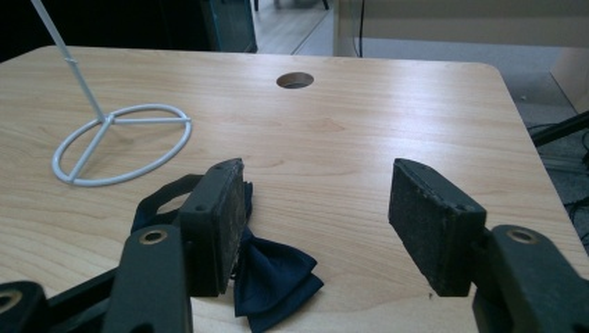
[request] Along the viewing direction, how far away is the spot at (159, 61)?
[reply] Roughly 47.9 cm
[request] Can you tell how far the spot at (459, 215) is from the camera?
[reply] Roughly 7.1 cm
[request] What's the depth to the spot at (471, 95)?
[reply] Roughly 33.8 cm
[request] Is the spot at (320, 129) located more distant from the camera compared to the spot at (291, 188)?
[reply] Yes
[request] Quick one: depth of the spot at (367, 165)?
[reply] Roughly 26.3 cm
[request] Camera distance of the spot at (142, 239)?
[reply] Roughly 6.8 cm
